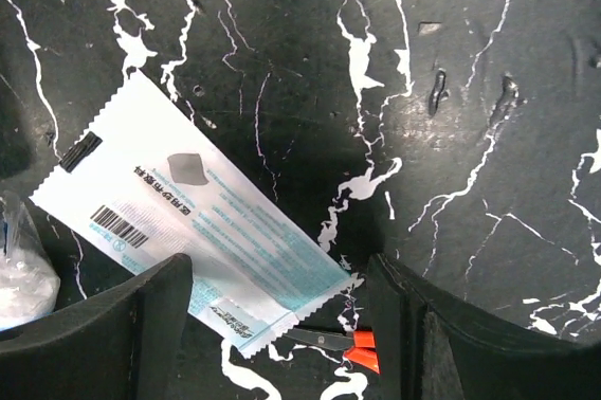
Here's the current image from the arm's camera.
1. Do I correct left or right to get aligned with the plastic bag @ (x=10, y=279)?
left
2. How far must the end effector move forward until its tips are level with the white packet @ (x=146, y=189) (mm)?
13
3. For the white packet @ (x=146, y=189), what's the left/right correction for the gripper (mm)? Count left as positive.
+43
